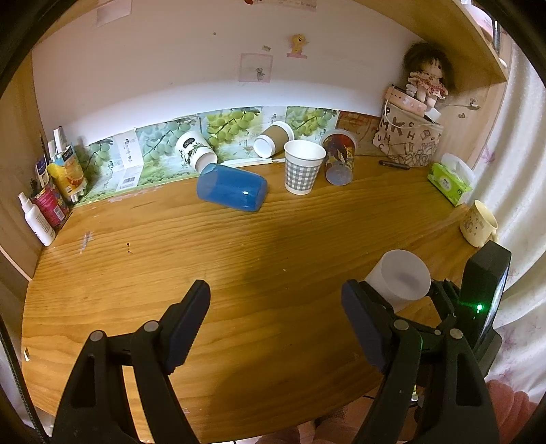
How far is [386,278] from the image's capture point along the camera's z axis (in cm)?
17.6

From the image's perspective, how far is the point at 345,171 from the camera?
0.376 meters

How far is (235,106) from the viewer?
1.332 feet

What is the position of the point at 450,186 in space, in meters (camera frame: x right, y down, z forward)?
(0.486, -0.113, 0.416)

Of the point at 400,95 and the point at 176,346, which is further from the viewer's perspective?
the point at 400,95

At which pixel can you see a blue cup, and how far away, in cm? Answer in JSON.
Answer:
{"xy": [232, 188], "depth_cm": 30.6}

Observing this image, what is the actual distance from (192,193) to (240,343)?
27.1cm

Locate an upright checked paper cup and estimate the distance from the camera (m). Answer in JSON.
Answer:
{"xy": [303, 167], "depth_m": 0.327}

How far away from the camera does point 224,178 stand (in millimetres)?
306

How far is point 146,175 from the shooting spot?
1.290ft

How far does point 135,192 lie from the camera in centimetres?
35.5

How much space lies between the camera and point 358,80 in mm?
422

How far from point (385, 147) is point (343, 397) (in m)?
0.629

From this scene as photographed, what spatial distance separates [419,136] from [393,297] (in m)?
0.514

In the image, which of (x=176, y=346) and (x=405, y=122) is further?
(x=405, y=122)

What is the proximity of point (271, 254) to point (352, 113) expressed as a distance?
0.476 metres

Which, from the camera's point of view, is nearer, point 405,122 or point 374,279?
point 374,279

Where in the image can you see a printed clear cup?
(340, 159)

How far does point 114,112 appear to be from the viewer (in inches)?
11.96

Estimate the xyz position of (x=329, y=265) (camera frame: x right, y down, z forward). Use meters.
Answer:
(0.078, 0.052, 0.282)
